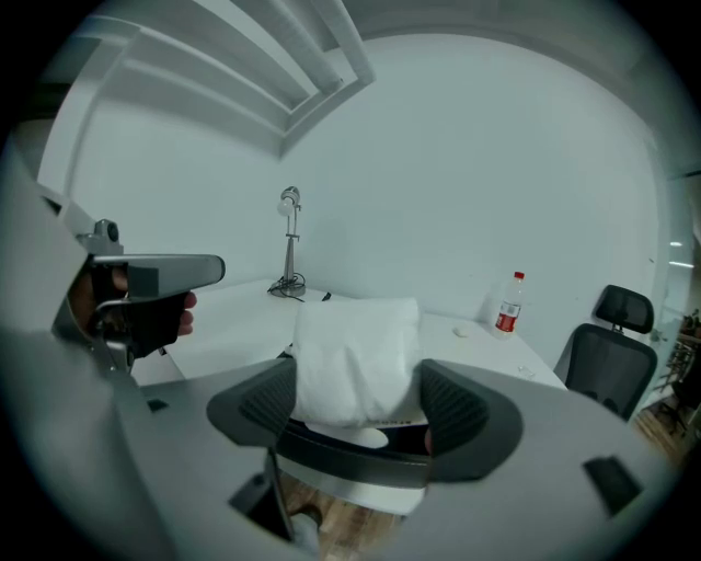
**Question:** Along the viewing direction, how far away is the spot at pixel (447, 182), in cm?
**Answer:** 52.8 cm

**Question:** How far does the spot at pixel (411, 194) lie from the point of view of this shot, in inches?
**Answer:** 23.1 in

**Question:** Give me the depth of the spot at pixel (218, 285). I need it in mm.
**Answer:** 649 mm

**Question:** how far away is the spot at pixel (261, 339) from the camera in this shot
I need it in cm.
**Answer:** 36.4 cm

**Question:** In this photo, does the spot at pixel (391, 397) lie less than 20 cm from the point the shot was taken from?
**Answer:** Yep

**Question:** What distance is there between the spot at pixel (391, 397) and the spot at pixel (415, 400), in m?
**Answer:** 0.015 m

